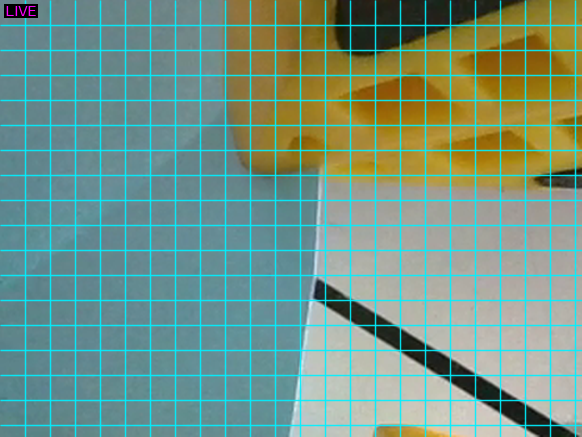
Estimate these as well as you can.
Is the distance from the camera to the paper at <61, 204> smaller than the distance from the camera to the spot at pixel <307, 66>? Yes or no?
No

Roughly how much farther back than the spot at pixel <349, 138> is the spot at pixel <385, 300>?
Roughly 59mm

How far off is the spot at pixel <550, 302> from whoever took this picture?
Roughly 145mm

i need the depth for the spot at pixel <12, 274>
Roughly 140mm

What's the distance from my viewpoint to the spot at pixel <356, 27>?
Roughly 63mm

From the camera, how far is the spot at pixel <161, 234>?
Roughly 146mm

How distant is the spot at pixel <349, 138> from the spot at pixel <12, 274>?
Roughly 85mm

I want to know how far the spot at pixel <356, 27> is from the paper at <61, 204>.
Roughly 101mm

